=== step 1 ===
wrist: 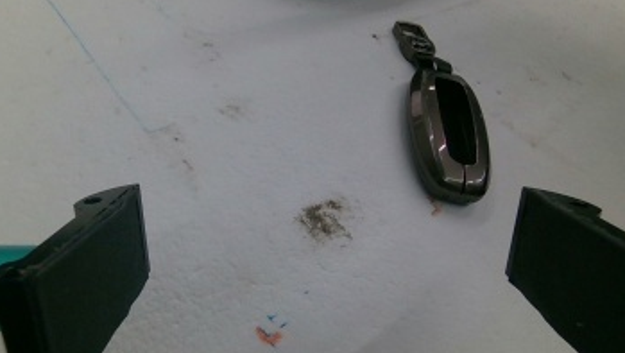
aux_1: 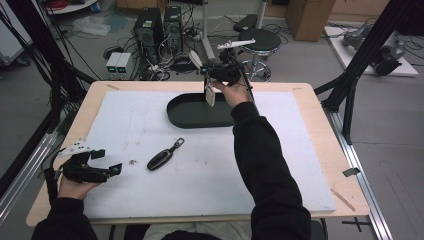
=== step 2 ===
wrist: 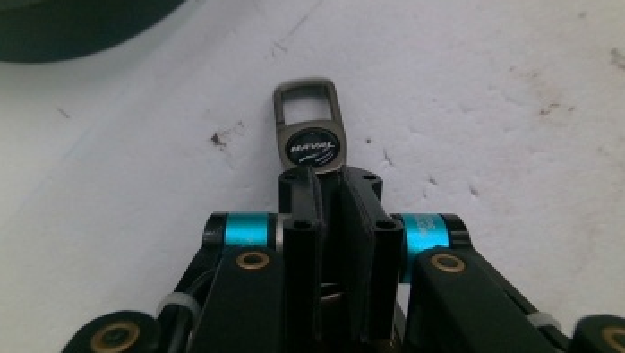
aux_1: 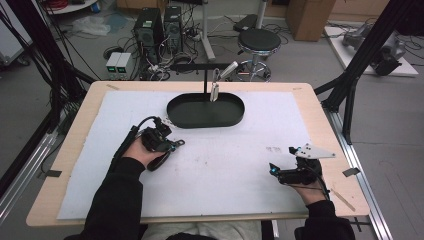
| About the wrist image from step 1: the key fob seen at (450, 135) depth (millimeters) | 198 |
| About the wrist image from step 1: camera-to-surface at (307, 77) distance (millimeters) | 225 |
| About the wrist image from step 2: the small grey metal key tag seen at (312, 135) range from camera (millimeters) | 110 |
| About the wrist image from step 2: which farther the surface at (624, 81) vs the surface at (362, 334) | surface at (624, 81) |
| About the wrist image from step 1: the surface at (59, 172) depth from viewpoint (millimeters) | 151 |
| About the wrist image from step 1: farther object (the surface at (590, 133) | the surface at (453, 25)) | surface at (453, 25) |
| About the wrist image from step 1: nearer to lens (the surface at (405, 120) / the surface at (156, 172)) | surface at (156, 172) |
